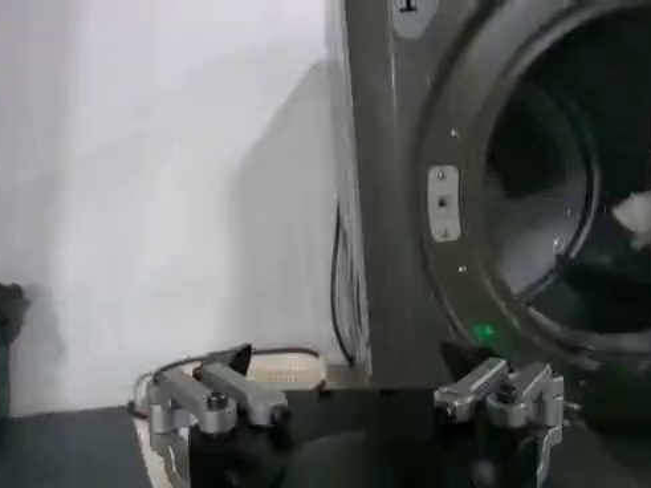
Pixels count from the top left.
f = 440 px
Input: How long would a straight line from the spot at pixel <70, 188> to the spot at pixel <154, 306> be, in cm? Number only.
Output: 39.1
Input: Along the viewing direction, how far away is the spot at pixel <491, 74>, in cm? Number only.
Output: 46.3
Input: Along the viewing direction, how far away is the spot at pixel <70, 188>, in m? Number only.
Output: 1.196
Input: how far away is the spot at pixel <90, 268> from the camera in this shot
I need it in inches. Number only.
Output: 47.8
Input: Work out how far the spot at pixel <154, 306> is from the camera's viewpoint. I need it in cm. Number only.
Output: 123.4
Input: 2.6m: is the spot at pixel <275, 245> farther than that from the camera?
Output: no
